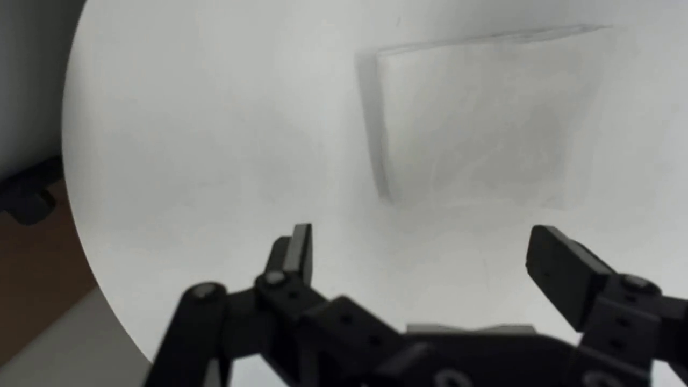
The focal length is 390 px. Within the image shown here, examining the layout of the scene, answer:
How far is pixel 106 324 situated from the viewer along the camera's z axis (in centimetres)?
156.8

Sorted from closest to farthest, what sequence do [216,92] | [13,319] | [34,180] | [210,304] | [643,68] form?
[210,304] < [643,68] < [216,92] < [34,180] < [13,319]

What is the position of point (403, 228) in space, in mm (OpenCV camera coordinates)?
(62, 36, 427)

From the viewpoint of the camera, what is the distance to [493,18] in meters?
0.328

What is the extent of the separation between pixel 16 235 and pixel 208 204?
4.277 ft

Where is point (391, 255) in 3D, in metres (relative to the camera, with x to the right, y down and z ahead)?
(0.051, 0.068, 0.445)

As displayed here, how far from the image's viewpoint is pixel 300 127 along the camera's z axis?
40.5 centimetres

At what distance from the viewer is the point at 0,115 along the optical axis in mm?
429

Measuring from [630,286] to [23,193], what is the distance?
0.666 m

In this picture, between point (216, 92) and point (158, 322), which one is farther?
point (158, 322)

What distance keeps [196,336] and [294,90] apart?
33.1 cm

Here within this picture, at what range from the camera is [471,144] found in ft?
1.216

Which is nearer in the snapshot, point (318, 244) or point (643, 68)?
point (643, 68)

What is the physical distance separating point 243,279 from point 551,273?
1.393ft

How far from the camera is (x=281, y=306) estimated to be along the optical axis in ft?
0.341

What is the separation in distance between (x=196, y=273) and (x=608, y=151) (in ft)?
1.599

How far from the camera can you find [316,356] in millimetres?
96

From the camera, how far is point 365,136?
39.3 cm

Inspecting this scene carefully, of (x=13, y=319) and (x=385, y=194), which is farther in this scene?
(x=13, y=319)

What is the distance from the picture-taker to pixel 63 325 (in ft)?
5.059

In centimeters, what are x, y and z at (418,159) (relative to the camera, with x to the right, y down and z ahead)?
(7.2, -3.5, 38.9)

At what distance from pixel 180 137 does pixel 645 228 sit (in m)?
0.484

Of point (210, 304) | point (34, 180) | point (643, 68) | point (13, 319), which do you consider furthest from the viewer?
point (13, 319)
